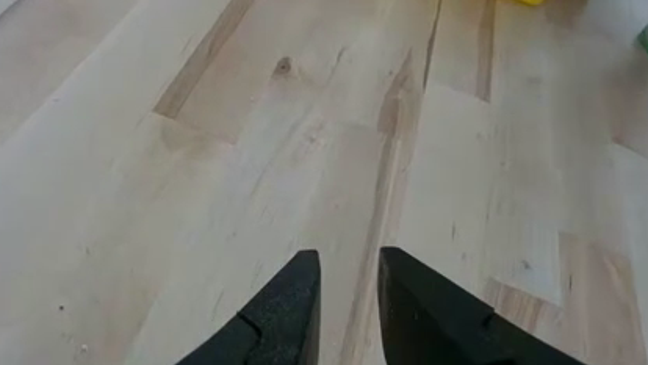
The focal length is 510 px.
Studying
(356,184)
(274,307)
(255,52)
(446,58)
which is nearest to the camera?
(274,307)

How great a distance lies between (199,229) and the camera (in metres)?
0.21

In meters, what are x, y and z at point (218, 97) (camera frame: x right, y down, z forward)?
(-0.055, -0.044, 0.259)

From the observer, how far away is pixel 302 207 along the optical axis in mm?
235

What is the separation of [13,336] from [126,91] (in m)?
0.12

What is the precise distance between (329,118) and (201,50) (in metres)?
0.08

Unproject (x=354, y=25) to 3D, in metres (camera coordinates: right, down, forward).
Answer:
(0.019, -0.102, 0.331)

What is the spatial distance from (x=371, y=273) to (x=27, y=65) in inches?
7.44

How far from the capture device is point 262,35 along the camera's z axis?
0.30 meters

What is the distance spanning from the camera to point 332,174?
0.826 feet

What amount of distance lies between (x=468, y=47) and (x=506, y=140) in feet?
0.27

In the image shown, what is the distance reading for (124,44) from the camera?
0.26 m

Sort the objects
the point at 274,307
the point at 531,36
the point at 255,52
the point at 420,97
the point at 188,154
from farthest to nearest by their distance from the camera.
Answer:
1. the point at 531,36
2. the point at 420,97
3. the point at 255,52
4. the point at 188,154
5. the point at 274,307

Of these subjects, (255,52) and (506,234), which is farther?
(255,52)

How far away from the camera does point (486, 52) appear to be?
0.36 meters

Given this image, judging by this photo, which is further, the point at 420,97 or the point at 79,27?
the point at 420,97

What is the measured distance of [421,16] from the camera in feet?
1.18

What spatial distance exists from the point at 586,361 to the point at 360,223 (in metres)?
0.12

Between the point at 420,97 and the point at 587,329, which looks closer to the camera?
the point at 587,329

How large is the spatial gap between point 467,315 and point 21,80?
0.765 feet

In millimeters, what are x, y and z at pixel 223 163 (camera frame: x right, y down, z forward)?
(-47, -9, 236)

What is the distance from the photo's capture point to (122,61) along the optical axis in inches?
9.98

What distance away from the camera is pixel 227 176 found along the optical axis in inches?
9.15
